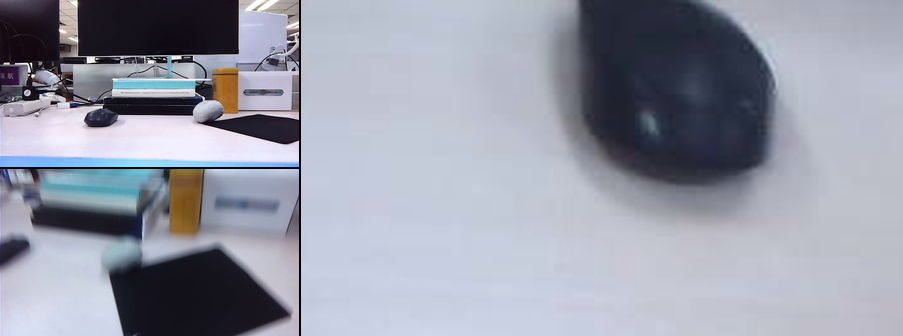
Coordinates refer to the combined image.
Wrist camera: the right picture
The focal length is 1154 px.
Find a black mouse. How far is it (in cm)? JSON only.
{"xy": [672, 75], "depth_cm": 33.9}
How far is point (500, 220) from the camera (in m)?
0.32
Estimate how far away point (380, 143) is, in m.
0.33
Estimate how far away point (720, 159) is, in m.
0.34
